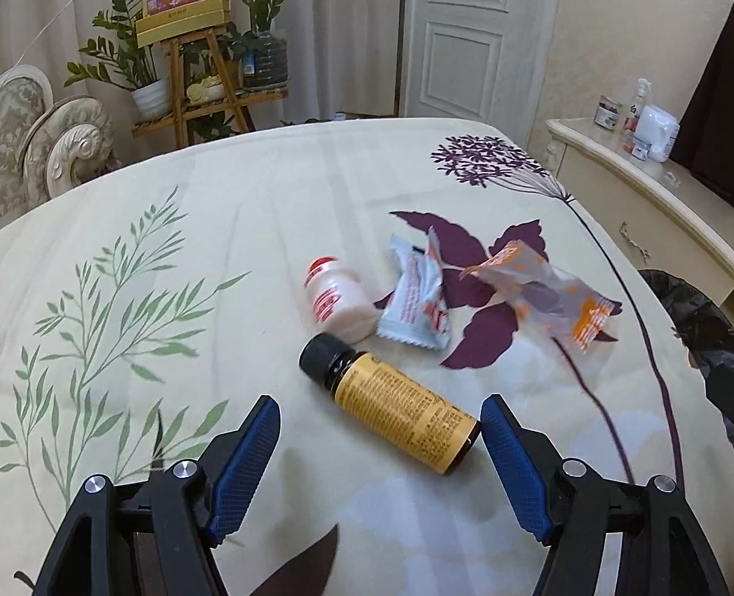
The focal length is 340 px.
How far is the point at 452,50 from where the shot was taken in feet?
4.62

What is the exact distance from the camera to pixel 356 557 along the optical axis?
0.09 metres

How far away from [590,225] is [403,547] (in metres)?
0.24

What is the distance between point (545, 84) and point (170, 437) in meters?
1.68

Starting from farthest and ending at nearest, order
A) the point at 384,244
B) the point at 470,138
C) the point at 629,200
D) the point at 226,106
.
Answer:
the point at 226,106, the point at 629,200, the point at 470,138, the point at 384,244

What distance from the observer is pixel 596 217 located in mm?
776

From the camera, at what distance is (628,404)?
0.395 feet

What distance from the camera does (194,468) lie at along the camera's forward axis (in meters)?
0.07

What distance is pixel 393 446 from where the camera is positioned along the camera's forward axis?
0.395ft

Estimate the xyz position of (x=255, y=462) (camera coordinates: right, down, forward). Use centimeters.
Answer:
(-3.2, 4.7, 8.5)

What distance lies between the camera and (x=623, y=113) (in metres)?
0.77

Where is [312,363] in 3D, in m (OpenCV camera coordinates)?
(-0.021, 0.025, 0.128)

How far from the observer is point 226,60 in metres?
0.86

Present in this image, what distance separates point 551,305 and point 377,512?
0.12 metres

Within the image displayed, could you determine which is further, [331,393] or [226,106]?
[226,106]

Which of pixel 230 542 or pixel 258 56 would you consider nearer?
pixel 230 542

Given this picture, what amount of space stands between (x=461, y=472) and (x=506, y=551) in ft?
0.12

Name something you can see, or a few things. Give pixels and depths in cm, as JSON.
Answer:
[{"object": "cylindrical yellow-labelled bottle", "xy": [389, 403], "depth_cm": 11.0}, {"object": "table", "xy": [172, 378], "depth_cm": 13.9}]
